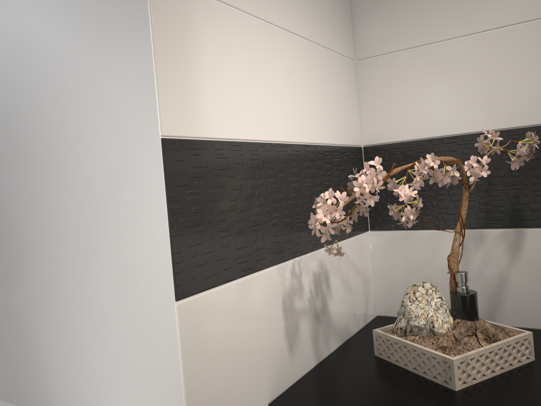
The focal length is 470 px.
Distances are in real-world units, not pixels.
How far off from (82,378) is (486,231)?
111 cm

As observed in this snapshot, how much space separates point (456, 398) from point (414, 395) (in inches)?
3.2

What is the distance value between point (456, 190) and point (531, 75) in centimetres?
37

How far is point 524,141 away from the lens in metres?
1.20

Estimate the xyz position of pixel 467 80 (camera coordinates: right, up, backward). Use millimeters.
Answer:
(569, 310, -1353)

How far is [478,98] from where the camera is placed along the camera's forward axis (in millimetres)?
1339

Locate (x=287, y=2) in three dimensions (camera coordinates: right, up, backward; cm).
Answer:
(4, 46, -118)

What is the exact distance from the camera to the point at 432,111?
1.41 m

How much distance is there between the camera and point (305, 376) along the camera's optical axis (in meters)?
1.12

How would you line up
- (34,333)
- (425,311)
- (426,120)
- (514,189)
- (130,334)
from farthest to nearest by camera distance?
(426,120), (514,189), (425,311), (34,333), (130,334)

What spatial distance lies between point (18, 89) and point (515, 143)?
1258mm

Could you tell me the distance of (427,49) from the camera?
1.41 metres

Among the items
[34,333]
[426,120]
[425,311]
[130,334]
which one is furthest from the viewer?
[426,120]

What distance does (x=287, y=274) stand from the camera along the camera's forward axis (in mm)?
1091

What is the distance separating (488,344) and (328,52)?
2.85ft

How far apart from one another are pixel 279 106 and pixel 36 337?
0.75 meters

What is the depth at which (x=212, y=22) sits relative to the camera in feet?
3.02

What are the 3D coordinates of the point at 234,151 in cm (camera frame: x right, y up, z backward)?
(-7, 7, -95)

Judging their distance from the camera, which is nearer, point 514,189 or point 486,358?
point 486,358

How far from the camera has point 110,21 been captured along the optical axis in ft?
2.74

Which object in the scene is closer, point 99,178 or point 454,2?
point 99,178

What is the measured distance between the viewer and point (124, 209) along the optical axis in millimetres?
843

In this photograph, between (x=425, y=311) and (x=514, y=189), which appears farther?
(x=514, y=189)
